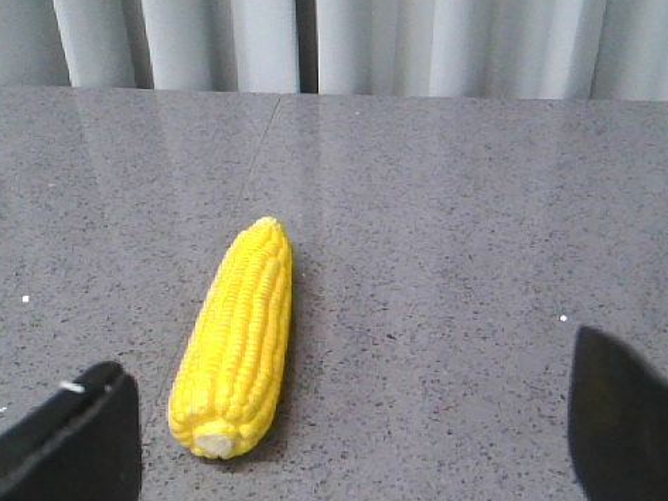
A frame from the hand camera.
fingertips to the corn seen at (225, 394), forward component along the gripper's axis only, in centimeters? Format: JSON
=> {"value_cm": 17.3}
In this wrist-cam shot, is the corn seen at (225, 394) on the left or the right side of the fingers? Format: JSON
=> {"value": "left"}
